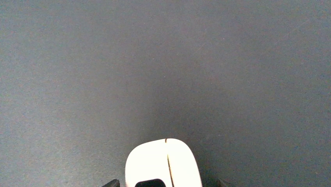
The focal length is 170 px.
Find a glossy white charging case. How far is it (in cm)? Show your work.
Location: (164, 161)
Edge pixels: (126, 162), (196, 162)
Apparent size = 196 − 126 = 70 px
Actual size ≈ 4.4 cm
Distance = focal length × actual size / apparent size = 170 × 4.4 / 70 = 10.7 cm
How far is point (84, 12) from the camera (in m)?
0.165
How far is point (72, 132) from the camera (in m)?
0.132
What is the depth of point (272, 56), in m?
0.128
